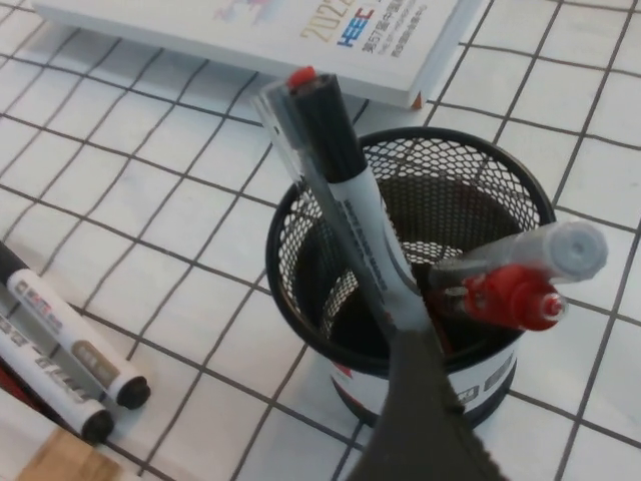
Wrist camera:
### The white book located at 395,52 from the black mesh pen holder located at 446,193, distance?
12.8 cm

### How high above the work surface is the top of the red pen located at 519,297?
13.7 cm

